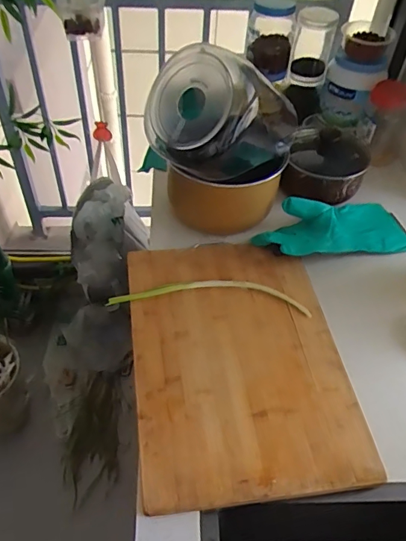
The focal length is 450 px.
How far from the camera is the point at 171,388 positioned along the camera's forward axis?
0.64 m

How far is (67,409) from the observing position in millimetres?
1310

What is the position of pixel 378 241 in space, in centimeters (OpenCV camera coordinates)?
(32.8, -5.3, 86.1)

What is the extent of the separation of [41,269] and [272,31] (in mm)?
980

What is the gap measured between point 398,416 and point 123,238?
2.696 ft

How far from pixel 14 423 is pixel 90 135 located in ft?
2.96

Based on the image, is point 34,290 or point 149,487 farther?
point 34,290

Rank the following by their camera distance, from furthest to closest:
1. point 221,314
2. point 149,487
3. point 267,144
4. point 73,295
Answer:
1. point 73,295
2. point 267,144
3. point 221,314
4. point 149,487

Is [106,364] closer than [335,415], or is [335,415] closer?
[335,415]

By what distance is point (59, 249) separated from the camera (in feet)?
5.05

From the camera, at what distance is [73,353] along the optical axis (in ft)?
4.70

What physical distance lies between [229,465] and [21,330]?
3.907ft

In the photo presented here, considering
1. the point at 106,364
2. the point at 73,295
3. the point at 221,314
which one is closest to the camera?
the point at 221,314

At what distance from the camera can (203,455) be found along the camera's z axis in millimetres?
582

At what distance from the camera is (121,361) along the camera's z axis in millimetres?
1481

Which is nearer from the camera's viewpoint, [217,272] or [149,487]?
[149,487]

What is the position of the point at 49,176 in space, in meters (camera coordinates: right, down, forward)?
(-0.467, -0.283, 1.370)

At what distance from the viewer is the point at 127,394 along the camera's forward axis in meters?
1.44

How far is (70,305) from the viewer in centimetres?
164.9

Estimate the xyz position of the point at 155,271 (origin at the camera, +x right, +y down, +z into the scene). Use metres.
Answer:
(-0.084, 0.002, 0.791)

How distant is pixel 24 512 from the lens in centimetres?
124.2

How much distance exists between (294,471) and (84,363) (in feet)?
3.23

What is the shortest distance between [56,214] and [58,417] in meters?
0.71
